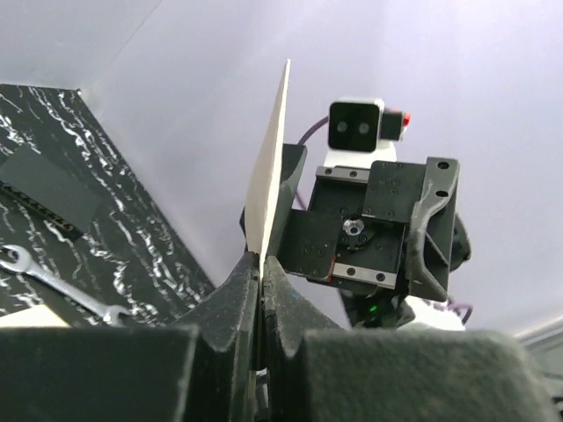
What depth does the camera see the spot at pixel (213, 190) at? 0.886 m.
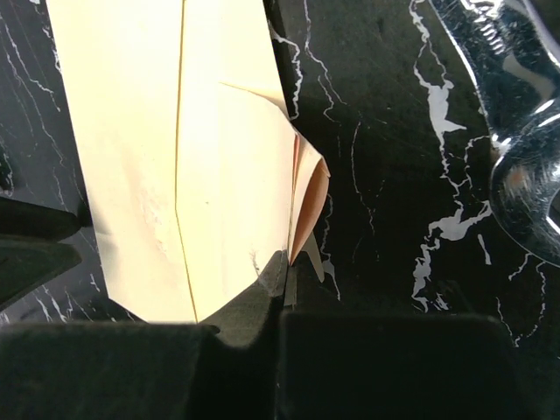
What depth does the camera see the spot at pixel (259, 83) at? 0.142 m.
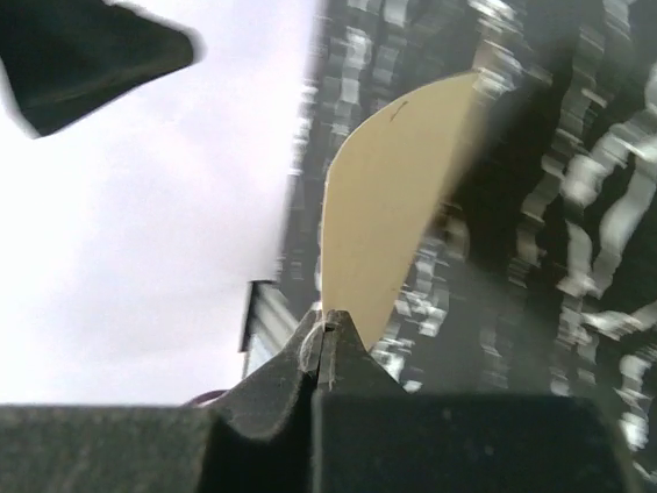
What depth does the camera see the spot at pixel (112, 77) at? 0.210 m.
